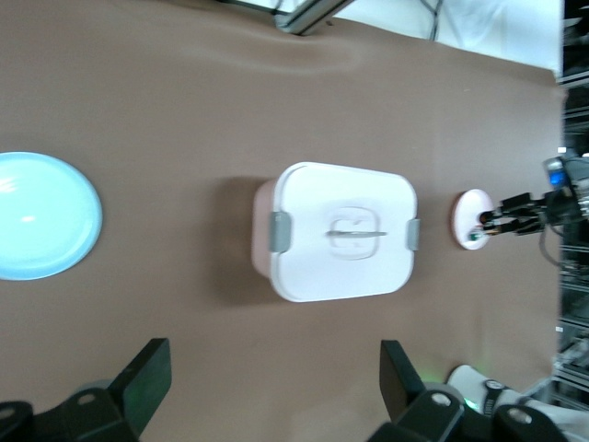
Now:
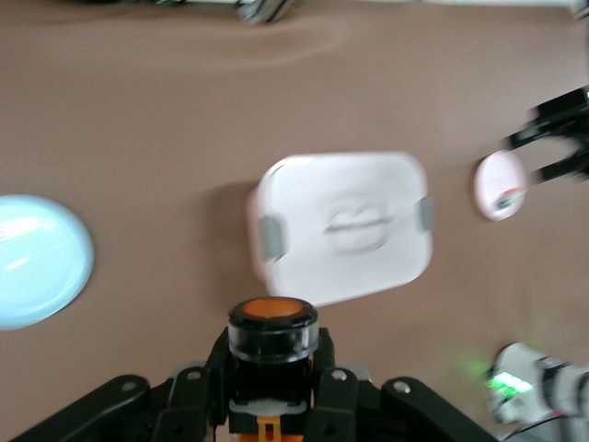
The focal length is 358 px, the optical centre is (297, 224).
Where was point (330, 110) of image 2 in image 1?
[340, 124]
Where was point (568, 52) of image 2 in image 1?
[545, 112]
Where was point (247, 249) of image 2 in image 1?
[245, 240]
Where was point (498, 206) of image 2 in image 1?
[469, 238]
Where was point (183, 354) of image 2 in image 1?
[171, 332]
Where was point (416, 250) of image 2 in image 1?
[400, 265]
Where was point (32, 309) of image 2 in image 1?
[35, 266]
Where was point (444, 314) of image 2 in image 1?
[409, 328]
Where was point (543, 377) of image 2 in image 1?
[486, 396]
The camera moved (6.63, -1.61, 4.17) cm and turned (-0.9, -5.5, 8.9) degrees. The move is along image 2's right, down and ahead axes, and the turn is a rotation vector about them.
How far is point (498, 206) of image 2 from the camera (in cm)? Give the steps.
Match in image 1: (469, 238)
Lens distortion: small
Without the rotation = (469, 238) rotated by (0.9, 5.5, -8.9) degrees = (513, 202)
Parallax in x = 513 - 498 = 15 px
Pixels from centre = 513 - 297 = 216 px
Depth = (focal length · move right - pixels from centre · move ahead) / parallax = (358 · 6.63 - 216 · 4.17) / 15 = (2373.54 - 900.72) / 15 = 1472.82 / 15 = 98.2 cm
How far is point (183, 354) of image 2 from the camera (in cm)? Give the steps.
Match in image 1: (171, 332)
Lens distortion: small
Without the rotation = (171, 332) rotated by (0.9, 5.5, -8.9) degrees = (226, 338)
Parallax in x = 226 - 183 = 43 px
Pixels from centre = 226 - 297 = -71 px
Depth = (focal length · move right - pixels from centre · move ahead) / parallax = (358 · 6.63 - (-71) · 4.17) / 43 = (2373.54 - (-296.07)) / 43 = 2669.61 / 43 = 62.1 cm
